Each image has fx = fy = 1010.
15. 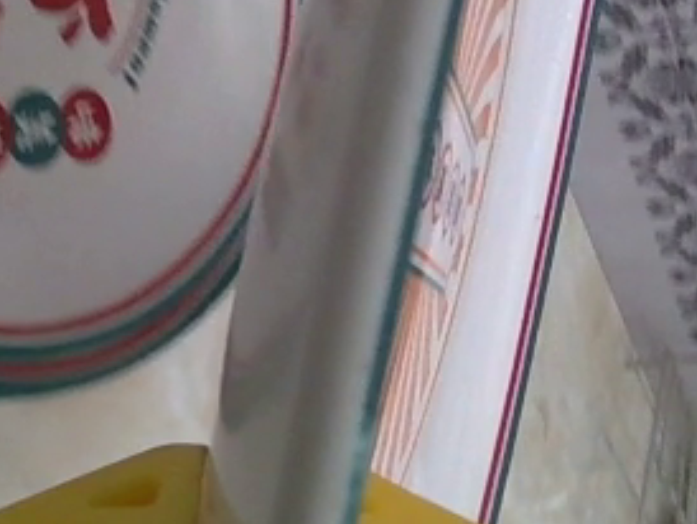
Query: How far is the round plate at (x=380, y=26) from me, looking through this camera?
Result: 5.9 cm.
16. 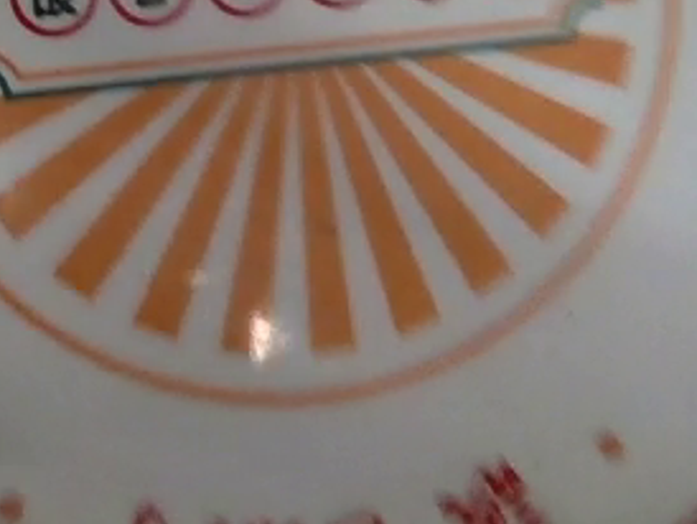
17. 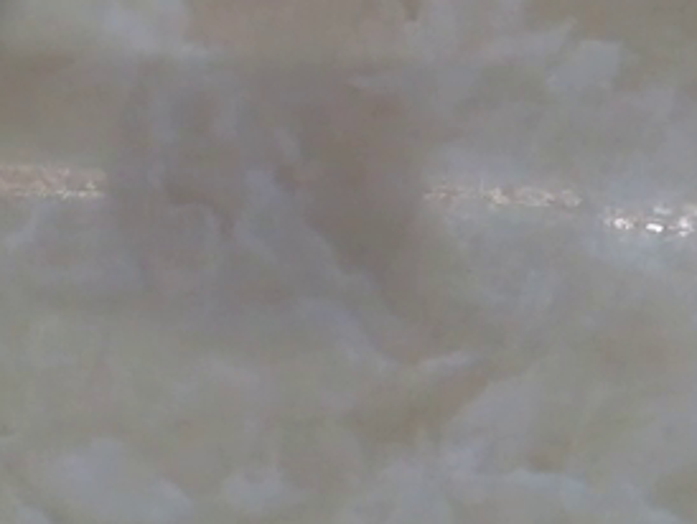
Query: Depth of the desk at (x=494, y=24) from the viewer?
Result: 26.2 cm.
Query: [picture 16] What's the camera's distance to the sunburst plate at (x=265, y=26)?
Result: 13.3 cm.
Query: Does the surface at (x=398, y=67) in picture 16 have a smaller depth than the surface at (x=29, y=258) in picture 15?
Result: Yes.
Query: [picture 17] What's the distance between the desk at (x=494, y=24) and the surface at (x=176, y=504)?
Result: 15.5 cm.
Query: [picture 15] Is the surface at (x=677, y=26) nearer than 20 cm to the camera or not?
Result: No.
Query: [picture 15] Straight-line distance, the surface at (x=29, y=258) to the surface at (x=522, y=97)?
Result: 10.3 cm.
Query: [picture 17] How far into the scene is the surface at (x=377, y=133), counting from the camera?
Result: 26.5 cm.
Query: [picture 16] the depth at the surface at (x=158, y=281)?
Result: 13.4 cm.
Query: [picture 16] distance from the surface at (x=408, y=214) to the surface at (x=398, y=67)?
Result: 2.1 cm.
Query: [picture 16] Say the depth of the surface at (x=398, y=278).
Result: 14.2 cm.
